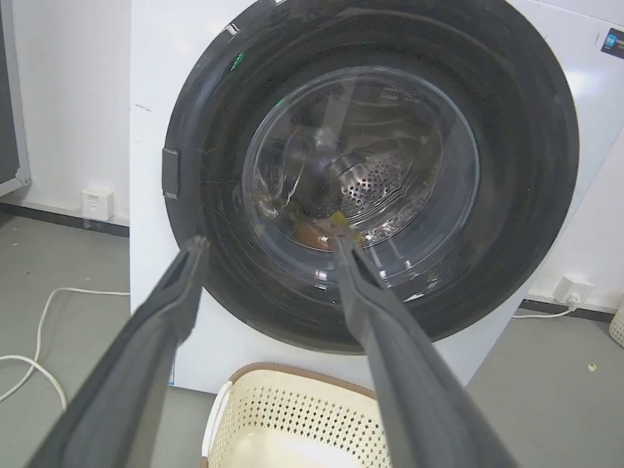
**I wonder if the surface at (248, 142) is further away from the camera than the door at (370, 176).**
No

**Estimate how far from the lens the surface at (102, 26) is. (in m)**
Depth: 0.787 m.

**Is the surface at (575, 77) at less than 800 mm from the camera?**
Yes

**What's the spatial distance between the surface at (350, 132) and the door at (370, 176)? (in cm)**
Around 7.3 cm.

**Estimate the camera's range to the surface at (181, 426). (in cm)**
56.3 cm.

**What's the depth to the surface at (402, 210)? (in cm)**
Looks like 48.9 cm.

